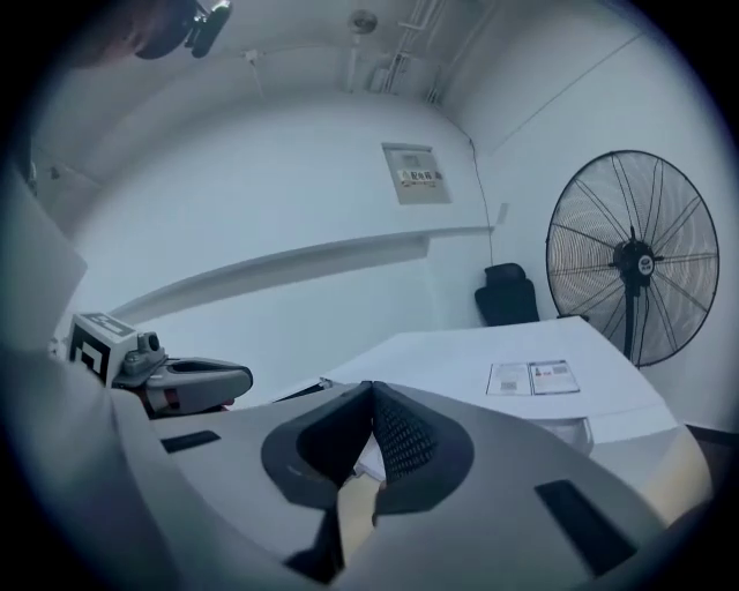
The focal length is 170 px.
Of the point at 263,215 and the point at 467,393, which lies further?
the point at 263,215

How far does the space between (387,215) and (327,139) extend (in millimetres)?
743

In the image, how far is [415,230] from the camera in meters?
1.075

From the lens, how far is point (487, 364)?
21.4cm

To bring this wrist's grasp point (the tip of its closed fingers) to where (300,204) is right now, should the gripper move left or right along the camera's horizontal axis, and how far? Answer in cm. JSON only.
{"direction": "left", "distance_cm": 42.1}

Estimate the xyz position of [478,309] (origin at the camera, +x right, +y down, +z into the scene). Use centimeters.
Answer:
(83.0, 9.7, 122.7)

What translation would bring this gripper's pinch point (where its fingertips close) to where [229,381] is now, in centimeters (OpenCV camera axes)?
(-14.8, 3.8, 4.0)

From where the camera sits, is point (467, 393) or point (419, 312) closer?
point (467, 393)

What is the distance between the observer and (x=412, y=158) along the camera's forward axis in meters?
1.139

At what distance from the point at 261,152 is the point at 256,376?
1540 mm

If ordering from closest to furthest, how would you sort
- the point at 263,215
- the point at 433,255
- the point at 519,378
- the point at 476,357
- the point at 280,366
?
the point at 519,378, the point at 476,357, the point at 263,215, the point at 280,366, the point at 433,255

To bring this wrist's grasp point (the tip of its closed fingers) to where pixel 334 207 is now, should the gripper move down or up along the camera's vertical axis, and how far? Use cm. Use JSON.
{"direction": "up", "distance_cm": 60.3}

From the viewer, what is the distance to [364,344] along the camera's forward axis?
114.5 cm

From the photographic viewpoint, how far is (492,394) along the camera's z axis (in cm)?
15.1

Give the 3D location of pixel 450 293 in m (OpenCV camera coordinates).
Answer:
(0.571, -0.027, 1.191)

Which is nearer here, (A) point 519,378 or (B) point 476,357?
(A) point 519,378

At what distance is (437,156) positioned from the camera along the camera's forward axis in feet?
3.801

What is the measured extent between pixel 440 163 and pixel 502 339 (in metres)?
1.513

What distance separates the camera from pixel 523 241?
1086 millimetres

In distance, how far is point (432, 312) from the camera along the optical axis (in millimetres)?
1251

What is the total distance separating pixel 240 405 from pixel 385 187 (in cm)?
182.2

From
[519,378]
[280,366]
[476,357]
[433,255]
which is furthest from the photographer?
[433,255]

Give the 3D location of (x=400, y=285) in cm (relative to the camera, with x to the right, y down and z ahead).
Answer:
(19.8, -8.2, 120.2)

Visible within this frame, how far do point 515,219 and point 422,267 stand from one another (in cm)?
89.8

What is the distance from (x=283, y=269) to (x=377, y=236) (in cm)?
63.2

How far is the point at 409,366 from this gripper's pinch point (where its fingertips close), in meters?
0.200

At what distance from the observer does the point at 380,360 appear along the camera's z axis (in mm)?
338
